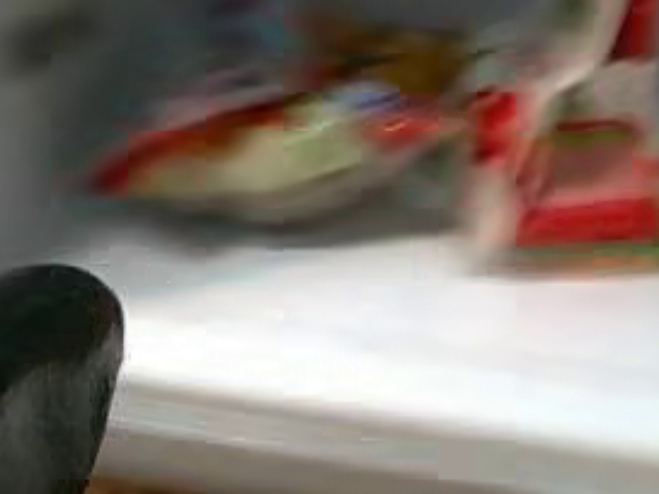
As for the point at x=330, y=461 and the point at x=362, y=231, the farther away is the point at x=362, y=231.
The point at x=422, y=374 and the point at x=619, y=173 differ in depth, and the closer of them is the point at x=422, y=374.
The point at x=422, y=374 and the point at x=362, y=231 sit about 5.8 cm from each other.
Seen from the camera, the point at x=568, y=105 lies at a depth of 30.4 cm.
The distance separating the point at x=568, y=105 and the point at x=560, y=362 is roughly 9.3 cm.
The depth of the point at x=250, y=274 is 27.1 cm.
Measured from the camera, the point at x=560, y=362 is 24.9 cm away.
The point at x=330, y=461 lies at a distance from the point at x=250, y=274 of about 6.4 cm.
